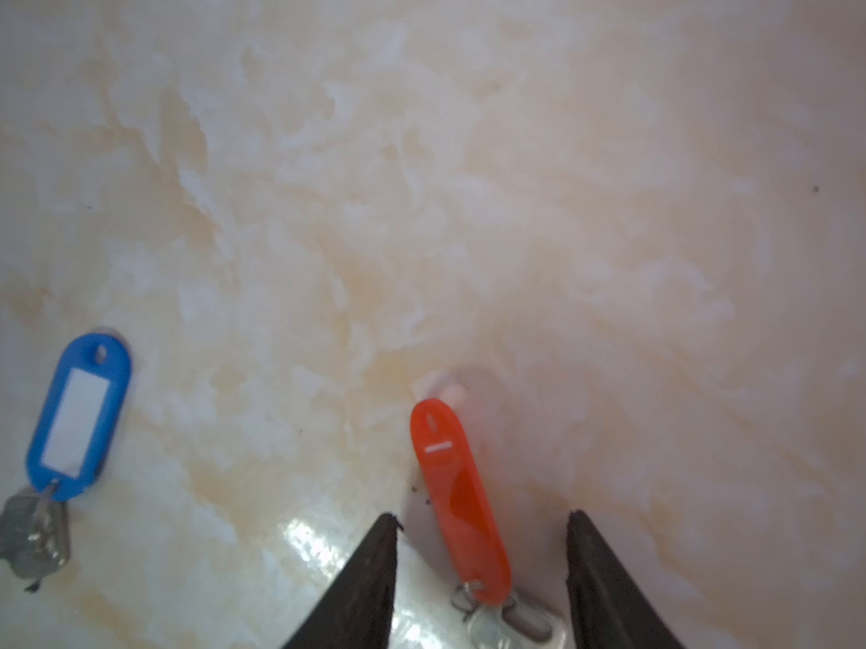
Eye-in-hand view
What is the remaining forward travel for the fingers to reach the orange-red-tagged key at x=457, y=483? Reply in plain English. In the gripper's forward direction, the gap from the tips to the orange-red-tagged key at x=457, y=483 measures 0.7 centimetres.
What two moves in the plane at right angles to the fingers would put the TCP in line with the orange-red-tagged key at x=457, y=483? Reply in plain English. Relative to where the gripper currently aims, the orange-red-tagged key at x=457, y=483 lies 0.5 centimetres left and 1.0 centimetres up.
